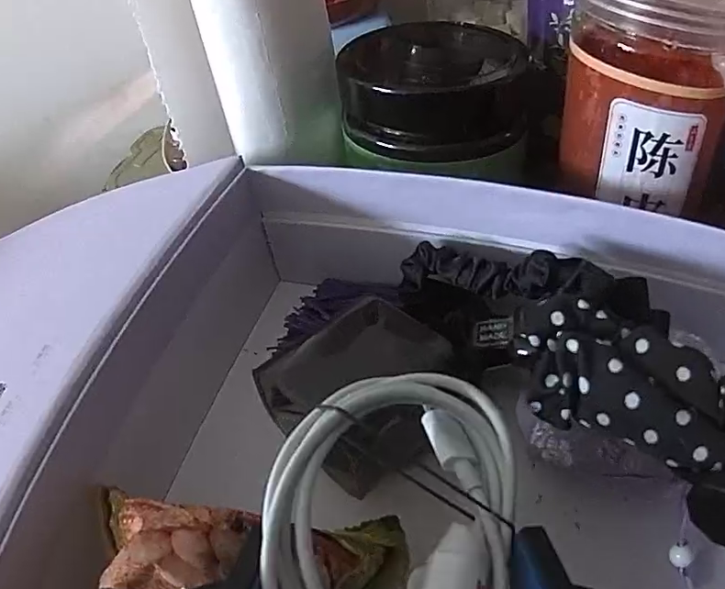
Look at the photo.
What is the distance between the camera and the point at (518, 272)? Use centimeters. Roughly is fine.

17 cm

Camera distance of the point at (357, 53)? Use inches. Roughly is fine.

8 in

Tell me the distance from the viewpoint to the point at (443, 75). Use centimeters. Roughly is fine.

19 cm

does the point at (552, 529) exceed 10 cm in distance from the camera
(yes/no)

yes

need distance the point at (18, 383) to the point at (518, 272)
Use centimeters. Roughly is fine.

16 cm

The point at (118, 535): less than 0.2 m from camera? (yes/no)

yes

